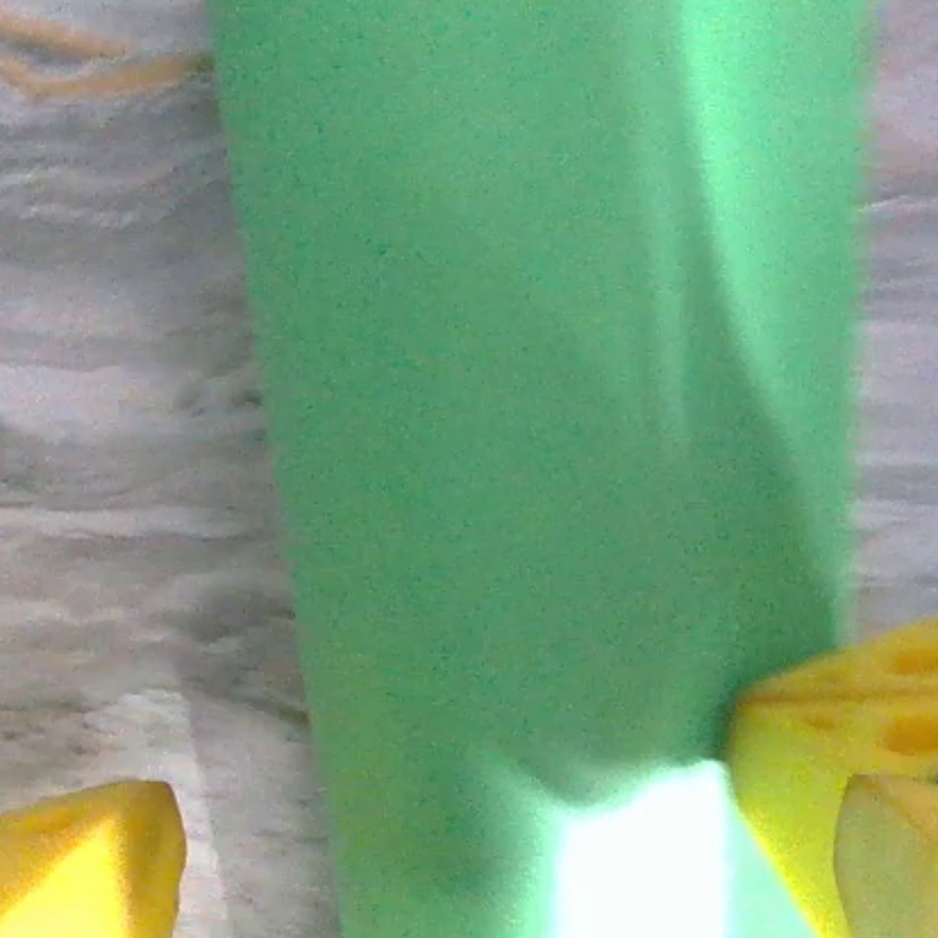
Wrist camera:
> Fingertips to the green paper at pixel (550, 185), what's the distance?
7.0 cm
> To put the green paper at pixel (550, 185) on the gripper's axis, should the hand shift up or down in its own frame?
up
